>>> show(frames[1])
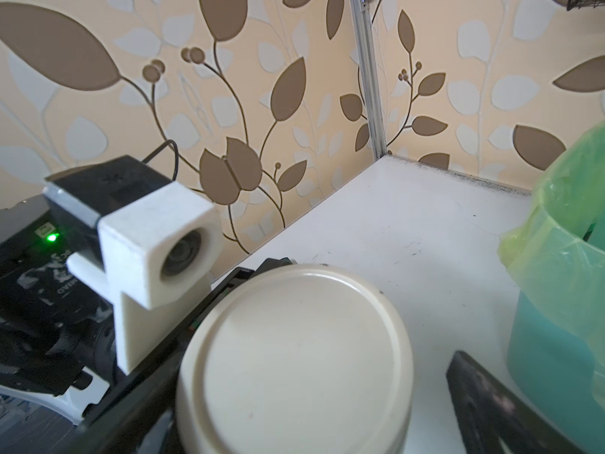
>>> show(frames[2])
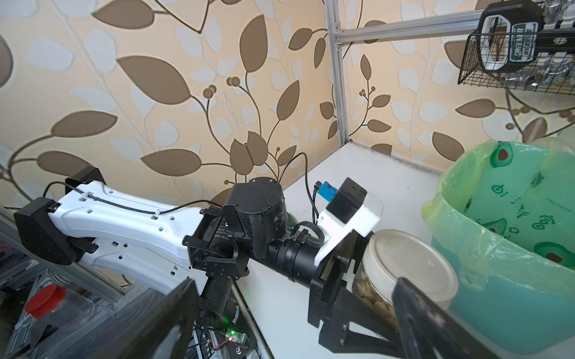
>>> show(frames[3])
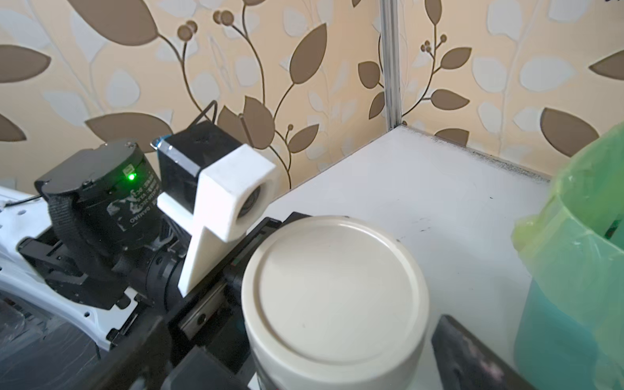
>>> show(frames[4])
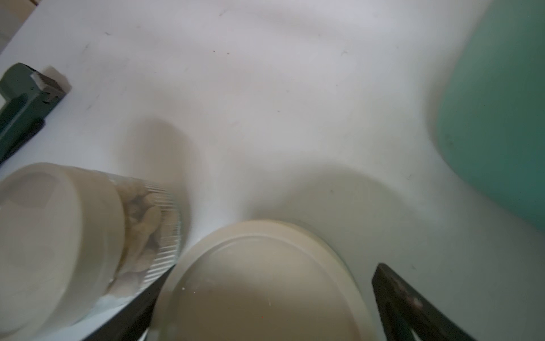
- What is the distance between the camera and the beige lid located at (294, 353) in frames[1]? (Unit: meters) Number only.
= 0.089
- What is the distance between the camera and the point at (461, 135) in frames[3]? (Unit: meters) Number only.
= 0.723
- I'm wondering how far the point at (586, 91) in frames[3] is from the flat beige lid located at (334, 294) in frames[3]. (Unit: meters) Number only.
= 0.629
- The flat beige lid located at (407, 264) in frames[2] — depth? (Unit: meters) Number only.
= 0.193
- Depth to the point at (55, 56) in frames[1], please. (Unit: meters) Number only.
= 0.423
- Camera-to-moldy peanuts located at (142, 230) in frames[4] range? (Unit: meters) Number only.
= 0.113
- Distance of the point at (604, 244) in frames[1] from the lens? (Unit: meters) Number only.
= 0.271
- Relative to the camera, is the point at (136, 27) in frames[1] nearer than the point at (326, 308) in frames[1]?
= no
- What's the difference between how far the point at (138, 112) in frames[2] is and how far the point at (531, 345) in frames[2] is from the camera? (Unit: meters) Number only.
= 0.199
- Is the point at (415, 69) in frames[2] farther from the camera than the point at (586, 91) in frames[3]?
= yes
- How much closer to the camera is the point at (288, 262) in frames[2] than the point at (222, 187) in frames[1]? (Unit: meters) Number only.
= 0.394
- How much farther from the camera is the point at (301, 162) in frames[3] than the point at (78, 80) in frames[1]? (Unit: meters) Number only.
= 0.341
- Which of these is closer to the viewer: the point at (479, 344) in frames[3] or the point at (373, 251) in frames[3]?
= point at (479, 344) in frames[3]
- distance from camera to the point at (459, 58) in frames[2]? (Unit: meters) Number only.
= 0.527
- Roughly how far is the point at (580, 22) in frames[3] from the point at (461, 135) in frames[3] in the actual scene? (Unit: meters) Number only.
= 0.305
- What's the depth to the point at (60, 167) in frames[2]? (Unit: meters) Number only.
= 0.466
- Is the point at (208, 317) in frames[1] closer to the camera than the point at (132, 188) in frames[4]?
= yes
